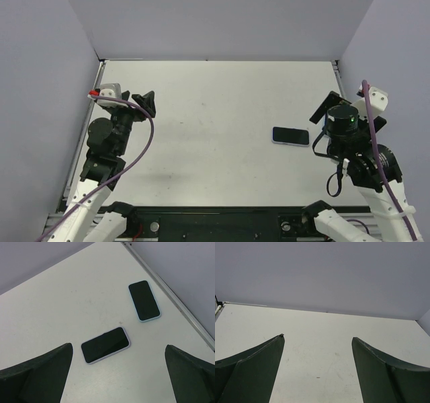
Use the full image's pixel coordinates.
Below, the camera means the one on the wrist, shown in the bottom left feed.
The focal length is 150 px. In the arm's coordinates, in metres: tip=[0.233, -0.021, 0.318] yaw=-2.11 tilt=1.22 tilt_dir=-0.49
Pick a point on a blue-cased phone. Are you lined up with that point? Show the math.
Blue-cased phone: pixel (144, 300)
Going straight down, the gripper lands at: (135, 371)
Gap right in the picture ≈ 0.035 m
Gap up in the picture ≈ 0.227 m
Picture right, in the arm's axes = (cos(yaw), sin(yaw)) = (cos(-2.11), sin(-2.11)) = (-0.513, -0.858)
Picture up, in the arm's axes = (-sin(yaw), cos(yaw)) = (0.858, -0.513)
Move = gap right · picture right + gap up · picture up = 0.035 · (-0.513, -0.858) + 0.227 · (0.858, -0.513) = (0.177, -0.146) m
Target = tip + move = (0.233, -0.021) + (0.177, -0.146) = (0.410, -0.167) m
Length of the move = √(0.177² + (-0.146)²) = 0.229 m
Lined up (within 0.02 m)? 0.229 ≥ 0.02, so no
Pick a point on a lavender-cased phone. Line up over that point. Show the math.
Lavender-cased phone: pixel (106, 345)
Going straight down, the gripper lands at: (135, 371)
Gap right in the picture ≈ -0.090 m
Gap up in the picture ≈ 0.079 m
Picture right, in the arm's axes = (cos(yaw), sin(yaw)) = (cos(-2.11), sin(-2.11)) = (-0.513, -0.858)
Picture up, in the arm's axes = (-sin(yaw), cos(yaw)) = (0.858, -0.513)
Move = gap right · picture right + gap up · picture up = -0.090 · (-0.513, -0.858) + 0.079 · (0.858, -0.513) = (0.114, 0.037) m
Target = tip + move = (0.233, -0.021) + (0.114, 0.037) = (0.347, 0.016) m
Length of the move = √(0.114² + 0.037²) = 0.120 m
Lined up before moving (within 0.02 m)? 0.120 ≥ 0.02, so no
